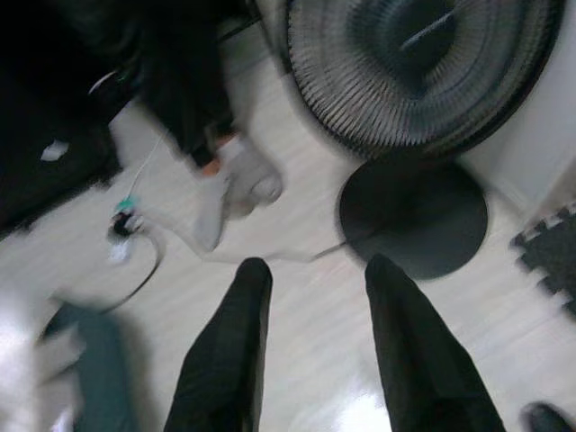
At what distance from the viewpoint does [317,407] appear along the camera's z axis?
0.692m

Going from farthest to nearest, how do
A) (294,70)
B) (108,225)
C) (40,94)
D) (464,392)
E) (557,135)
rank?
(108,225)
(40,94)
(557,135)
(294,70)
(464,392)

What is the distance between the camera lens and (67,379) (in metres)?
0.557

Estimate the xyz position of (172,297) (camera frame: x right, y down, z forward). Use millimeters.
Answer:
(-289, 196, 885)

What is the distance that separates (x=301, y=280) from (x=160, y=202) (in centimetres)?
48.1

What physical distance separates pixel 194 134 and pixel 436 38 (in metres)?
0.583

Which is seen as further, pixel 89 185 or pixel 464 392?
pixel 89 185

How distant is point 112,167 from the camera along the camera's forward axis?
3.634 feet

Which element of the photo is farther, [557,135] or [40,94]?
[40,94]

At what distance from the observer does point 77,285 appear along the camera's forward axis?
0.973 m

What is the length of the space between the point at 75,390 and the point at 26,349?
11.6cm

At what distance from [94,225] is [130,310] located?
312 millimetres

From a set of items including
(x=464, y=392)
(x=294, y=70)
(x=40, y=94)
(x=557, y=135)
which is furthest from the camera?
(x=40, y=94)

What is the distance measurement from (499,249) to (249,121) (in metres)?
0.735

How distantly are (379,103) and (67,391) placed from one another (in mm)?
604

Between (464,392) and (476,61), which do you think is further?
(476,61)

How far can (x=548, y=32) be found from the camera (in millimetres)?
420

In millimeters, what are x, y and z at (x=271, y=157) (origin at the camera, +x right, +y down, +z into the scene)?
(-57, -162, 1005)

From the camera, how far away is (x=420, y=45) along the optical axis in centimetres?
41.6

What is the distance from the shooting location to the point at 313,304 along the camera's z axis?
785 mm

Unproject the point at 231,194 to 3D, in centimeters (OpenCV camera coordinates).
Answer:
(-15.5, -5.5, 94.3)

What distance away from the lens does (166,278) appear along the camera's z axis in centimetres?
91.3

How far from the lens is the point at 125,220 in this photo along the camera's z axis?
99.2 centimetres
